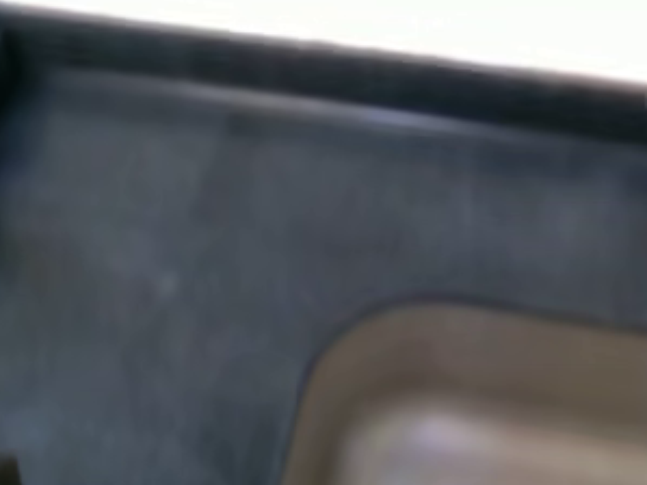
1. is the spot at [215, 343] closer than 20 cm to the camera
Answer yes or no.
No.
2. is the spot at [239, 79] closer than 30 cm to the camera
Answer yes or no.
No.
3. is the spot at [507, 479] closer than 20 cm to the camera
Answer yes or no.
No.
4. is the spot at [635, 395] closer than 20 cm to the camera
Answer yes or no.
No.
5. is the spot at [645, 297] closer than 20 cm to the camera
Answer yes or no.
No.
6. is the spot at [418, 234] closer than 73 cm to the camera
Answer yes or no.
Yes.
